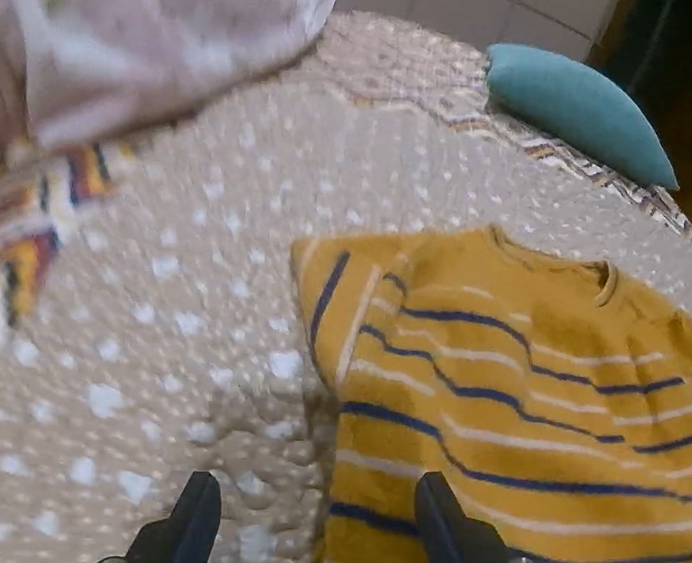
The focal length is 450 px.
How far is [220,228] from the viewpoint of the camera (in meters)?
0.298

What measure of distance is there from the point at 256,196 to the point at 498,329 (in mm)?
205

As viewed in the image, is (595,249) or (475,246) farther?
(595,249)

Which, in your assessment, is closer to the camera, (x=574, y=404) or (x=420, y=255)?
(x=574, y=404)

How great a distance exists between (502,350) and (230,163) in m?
0.268

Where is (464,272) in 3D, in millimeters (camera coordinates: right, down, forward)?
(78, -8, 288)

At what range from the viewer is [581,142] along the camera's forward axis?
2.379 feet

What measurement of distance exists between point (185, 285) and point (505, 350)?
0.189 m

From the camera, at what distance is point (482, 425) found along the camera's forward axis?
0.671 feet

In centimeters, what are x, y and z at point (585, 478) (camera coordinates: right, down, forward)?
(12.6, 9.4, 18.8)

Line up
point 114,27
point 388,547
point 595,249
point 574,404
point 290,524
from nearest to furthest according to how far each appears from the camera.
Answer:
point 388,547 → point 290,524 → point 574,404 → point 114,27 → point 595,249

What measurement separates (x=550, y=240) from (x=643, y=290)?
111 mm

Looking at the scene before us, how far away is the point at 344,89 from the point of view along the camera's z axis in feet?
2.032

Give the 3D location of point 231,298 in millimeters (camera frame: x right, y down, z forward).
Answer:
(-67, 9, 255)

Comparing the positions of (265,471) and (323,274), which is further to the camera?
(323,274)

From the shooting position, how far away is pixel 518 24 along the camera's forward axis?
5.768 ft

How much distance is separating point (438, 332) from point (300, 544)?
0.433ft

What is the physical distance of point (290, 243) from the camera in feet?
0.988

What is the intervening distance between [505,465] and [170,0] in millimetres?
502

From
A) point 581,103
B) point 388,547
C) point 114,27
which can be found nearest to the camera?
point 388,547

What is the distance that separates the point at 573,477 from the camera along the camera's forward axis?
18.9cm

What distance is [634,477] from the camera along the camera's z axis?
0.607 feet

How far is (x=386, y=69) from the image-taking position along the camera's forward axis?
792 mm
